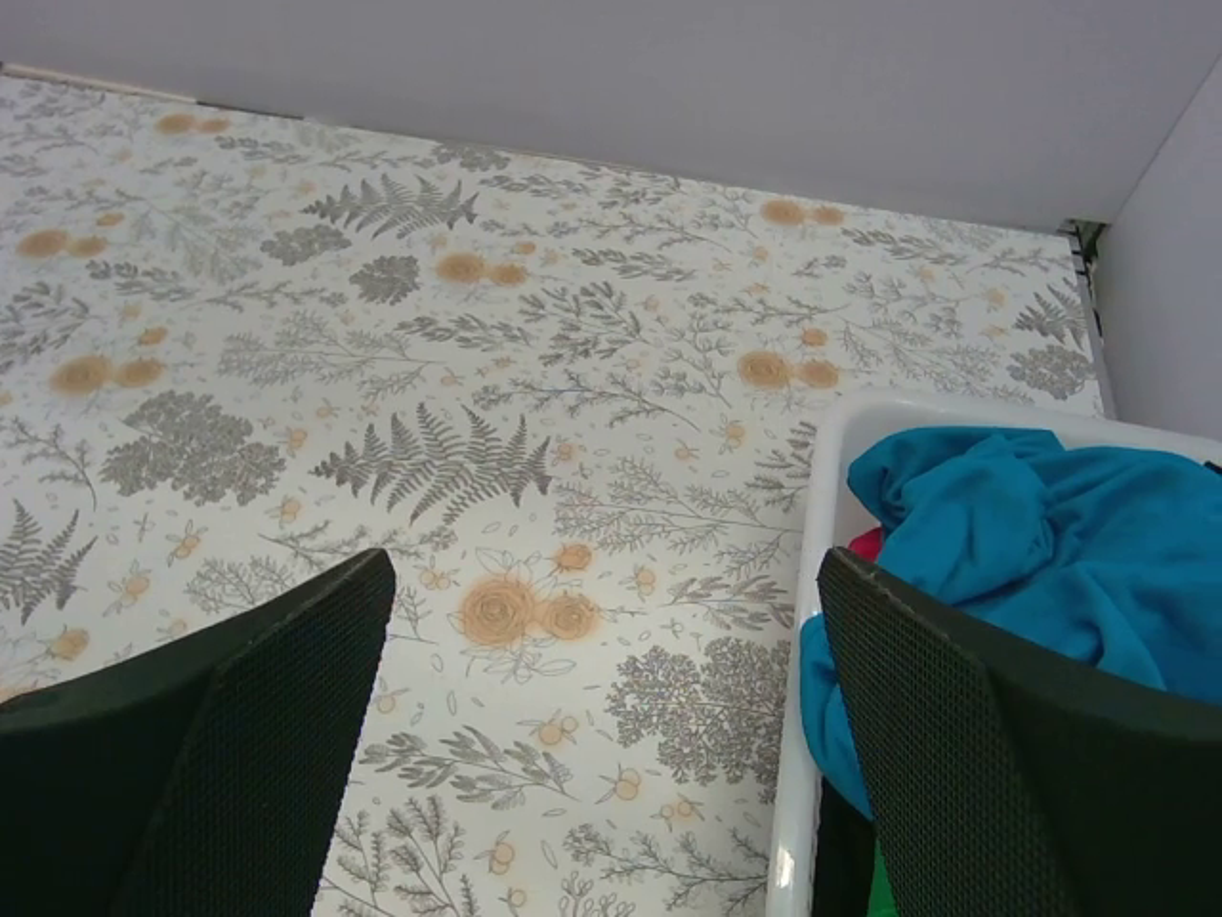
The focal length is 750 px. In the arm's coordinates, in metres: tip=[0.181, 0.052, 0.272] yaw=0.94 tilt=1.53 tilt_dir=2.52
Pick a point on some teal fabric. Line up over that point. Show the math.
Teal fabric: pixel (1083, 553)
Where the gripper would land: (604, 846)
Error right in the picture ≈ 0.198 m
Error up in the picture ≈ 0.087 m
Picture right, in the arm's axes = (cos(yaw), sin(yaw)) = (cos(0.94), sin(0.94)) = (0.590, 0.808)
Picture up, in the arm's axes = (-sin(yaw), cos(yaw)) = (-0.808, 0.590)
Move = error right · picture right + error up · picture up = 0.198 · (0.590, 0.808) + 0.087 · (-0.808, 0.590) = (0.047, 0.211) m
Target = tip + move = (0.181, 0.052) + (0.047, 0.211) = (0.228, 0.263) m
Distance to move = √(0.047² + 0.211²) = 0.216 m
Lined up before moving (within 0.02 m)? 0.216 ≥ 0.02, so no
